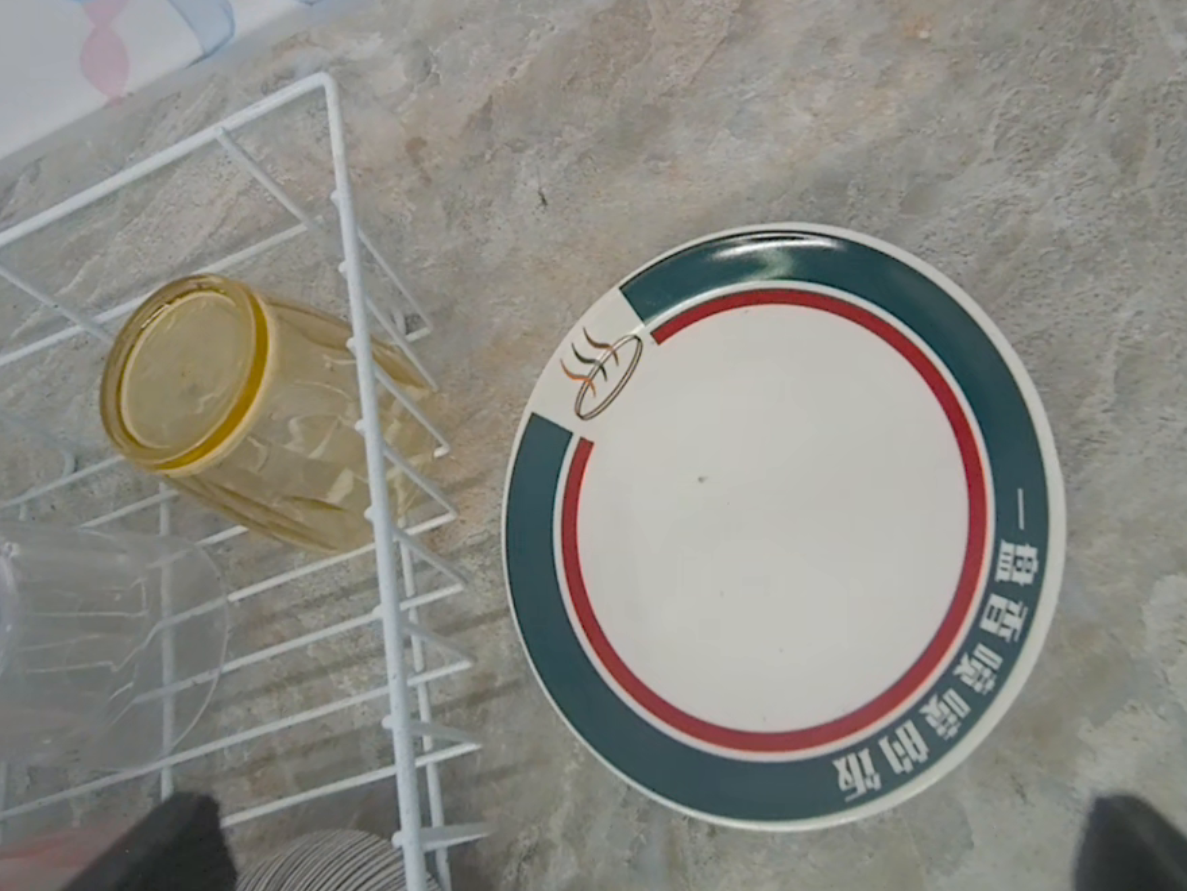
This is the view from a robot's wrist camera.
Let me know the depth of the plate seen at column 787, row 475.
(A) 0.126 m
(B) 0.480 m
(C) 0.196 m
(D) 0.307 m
(D) 0.307 m
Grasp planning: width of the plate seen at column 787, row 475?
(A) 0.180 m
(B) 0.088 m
(A) 0.180 m
